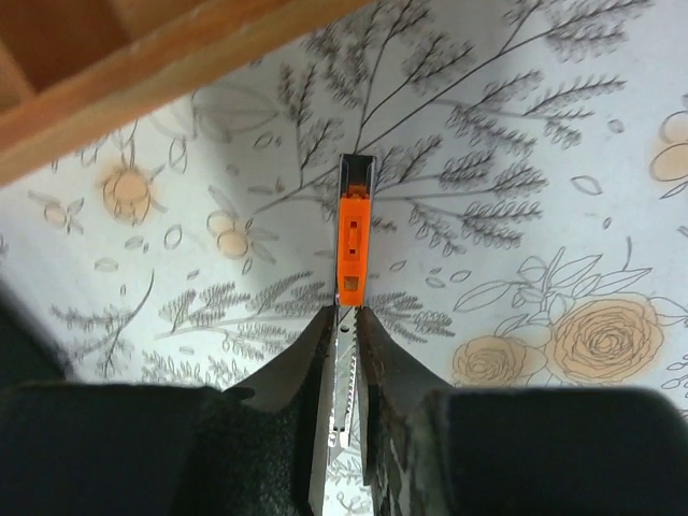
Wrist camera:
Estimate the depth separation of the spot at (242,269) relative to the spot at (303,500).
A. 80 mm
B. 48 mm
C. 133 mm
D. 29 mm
A.
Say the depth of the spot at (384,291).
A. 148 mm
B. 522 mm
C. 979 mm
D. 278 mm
A.
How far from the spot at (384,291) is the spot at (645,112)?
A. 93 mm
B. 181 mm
A.
